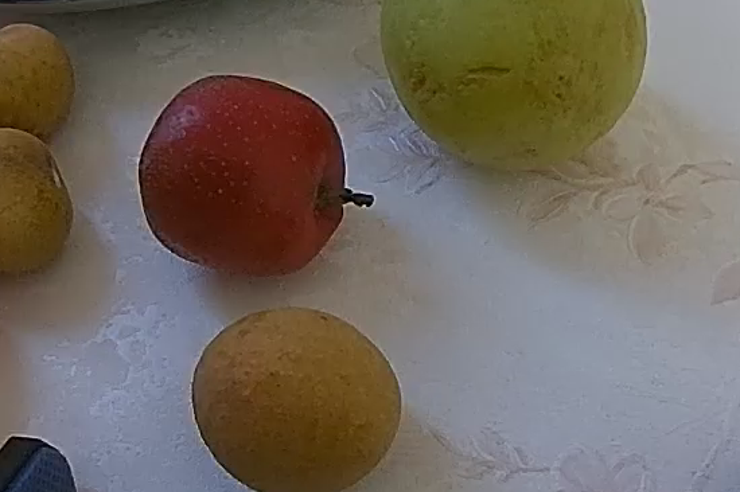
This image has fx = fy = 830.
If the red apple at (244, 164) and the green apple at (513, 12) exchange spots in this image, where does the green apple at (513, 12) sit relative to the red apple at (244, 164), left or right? Left.
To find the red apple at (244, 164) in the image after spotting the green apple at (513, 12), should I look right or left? Left.
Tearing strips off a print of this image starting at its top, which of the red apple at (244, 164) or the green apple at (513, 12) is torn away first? The green apple.
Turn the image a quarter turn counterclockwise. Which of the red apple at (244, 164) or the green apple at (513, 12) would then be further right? The red apple.
